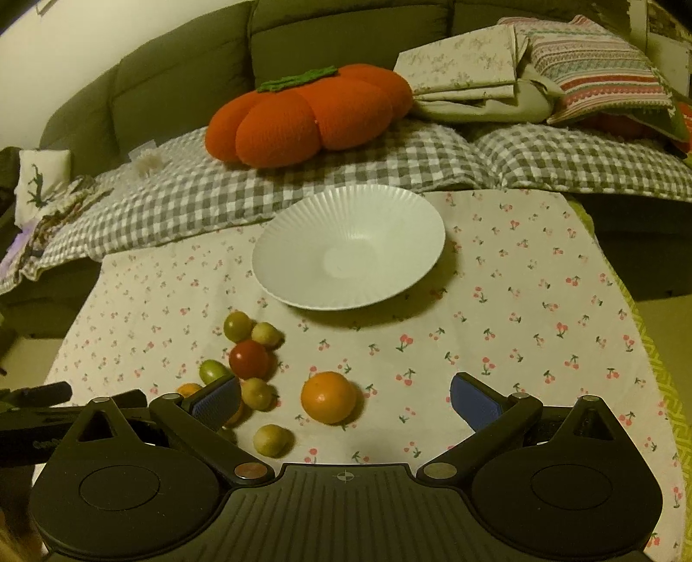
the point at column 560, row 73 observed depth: 0.379m
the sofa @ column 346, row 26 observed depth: 0.645m
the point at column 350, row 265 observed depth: 0.363m
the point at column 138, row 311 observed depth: 0.393m
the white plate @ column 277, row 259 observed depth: 0.358m
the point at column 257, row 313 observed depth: 0.344m
